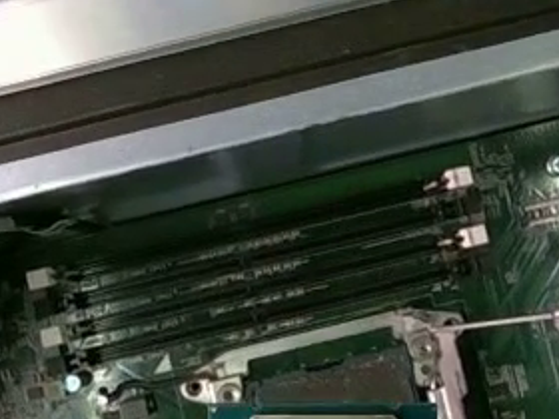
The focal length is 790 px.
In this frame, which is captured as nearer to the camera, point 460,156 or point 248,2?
point 460,156

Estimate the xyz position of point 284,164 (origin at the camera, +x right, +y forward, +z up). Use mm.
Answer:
(2, 253, 14)

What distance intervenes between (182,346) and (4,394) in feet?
0.219

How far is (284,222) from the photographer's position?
28.5 cm

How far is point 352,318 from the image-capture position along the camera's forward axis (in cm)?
28.2

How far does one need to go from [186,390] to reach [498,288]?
0.117 metres

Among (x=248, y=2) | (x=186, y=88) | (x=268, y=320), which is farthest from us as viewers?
(x=248, y=2)

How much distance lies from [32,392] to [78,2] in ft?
0.501

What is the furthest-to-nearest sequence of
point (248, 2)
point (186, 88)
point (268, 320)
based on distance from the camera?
point (248, 2)
point (268, 320)
point (186, 88)

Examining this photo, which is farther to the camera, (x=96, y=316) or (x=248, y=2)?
(x=248, y=2)

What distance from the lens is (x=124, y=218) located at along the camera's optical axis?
0.942 ft

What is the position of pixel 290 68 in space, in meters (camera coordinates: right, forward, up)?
(0.002, 0.139, 0.025)

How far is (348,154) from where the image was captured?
255 mm

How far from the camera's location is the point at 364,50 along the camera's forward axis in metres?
0.139

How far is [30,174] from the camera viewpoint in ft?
0.456

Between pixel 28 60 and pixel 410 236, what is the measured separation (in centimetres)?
16.5

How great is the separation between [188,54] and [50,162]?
3.1 centimetres

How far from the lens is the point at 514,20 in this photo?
0.140m

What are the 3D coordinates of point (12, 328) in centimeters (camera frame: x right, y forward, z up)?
(-9.7, 28.6, -4.3)

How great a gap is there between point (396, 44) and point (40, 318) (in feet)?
0.587

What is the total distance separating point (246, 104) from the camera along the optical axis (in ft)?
0.457

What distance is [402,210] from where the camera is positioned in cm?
28.4

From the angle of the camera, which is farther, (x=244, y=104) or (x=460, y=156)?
(x=460, y=156)
